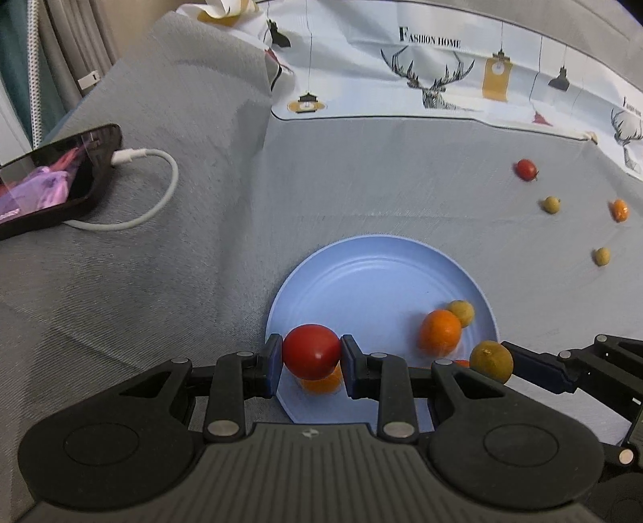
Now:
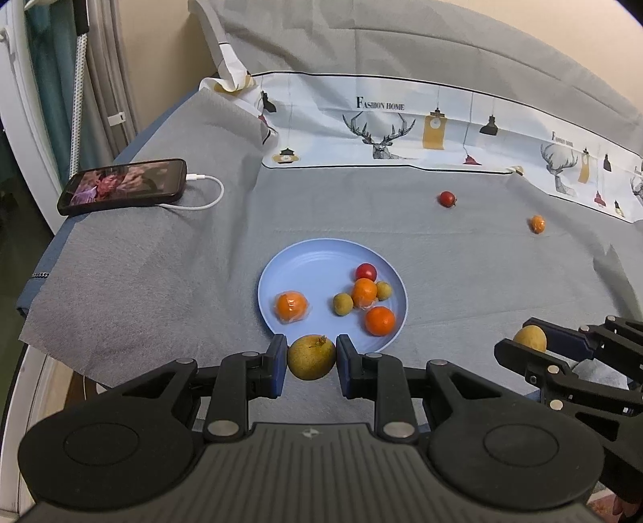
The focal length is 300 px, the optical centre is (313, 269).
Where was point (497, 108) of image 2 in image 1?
[569, 59]
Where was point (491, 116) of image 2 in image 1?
[562, 67]
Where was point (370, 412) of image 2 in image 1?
hidden
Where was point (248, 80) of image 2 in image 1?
[245, 3]
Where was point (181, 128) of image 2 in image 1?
[134, 75]
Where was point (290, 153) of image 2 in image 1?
[312, 99]
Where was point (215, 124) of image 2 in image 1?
[192, 62]
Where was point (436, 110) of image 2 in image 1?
[500, 51]
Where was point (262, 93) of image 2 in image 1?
[269, 23]
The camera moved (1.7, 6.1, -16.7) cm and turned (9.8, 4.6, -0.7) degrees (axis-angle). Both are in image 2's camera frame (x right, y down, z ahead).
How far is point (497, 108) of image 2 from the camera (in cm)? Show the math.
Same point in image 1: (569, 59)
Lens distortion: too large to triangulate
Depth by eye ≈ 59.6 cm
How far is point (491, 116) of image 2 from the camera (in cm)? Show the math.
Same point in image 1: (562, 67)
Lens distortion: too large to triangulate
Depth by eye ≈ 61.3 cm
